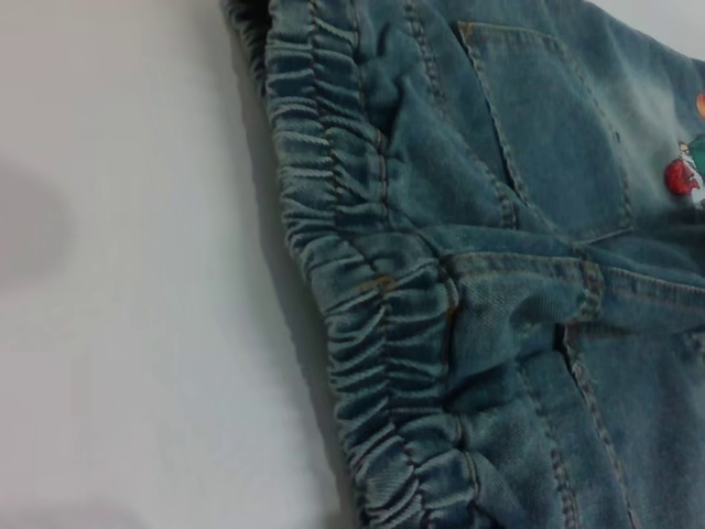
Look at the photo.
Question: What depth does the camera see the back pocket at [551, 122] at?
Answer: 37.1 cm.

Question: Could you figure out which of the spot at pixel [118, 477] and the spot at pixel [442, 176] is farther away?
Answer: The spot at pixel [442, 176].

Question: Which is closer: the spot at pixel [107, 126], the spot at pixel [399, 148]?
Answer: The spot at pixel [107, 126].

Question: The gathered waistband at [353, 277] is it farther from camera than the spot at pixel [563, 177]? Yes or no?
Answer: No.

